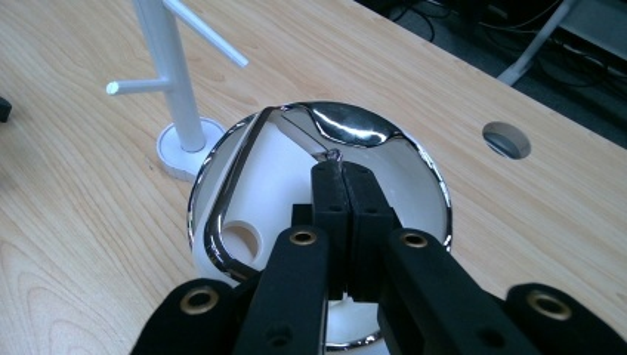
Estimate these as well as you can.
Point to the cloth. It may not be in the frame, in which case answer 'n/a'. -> n/a
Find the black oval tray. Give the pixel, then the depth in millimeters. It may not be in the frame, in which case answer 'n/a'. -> n/a
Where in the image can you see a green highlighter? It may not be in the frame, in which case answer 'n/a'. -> n/a
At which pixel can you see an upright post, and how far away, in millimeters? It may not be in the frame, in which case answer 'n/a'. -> column 175, row 82, 205 millimetres
